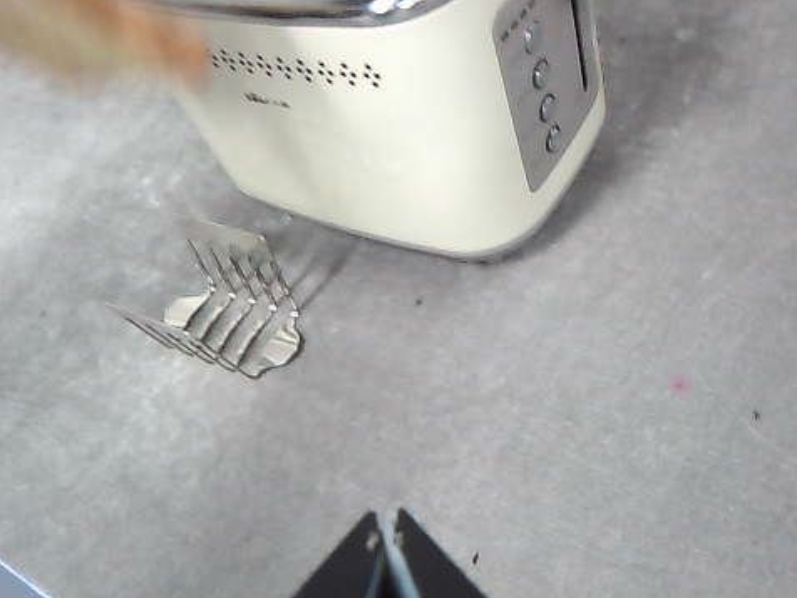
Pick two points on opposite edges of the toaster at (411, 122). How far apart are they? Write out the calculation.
Actual size ≈ 24.3 cm
Edge pixels: (196, 122), (601, 122)
Size in pixels = 601 − 196 = 405 px
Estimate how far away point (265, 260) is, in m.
0.514
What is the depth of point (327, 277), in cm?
49.4
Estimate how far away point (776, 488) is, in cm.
33.6
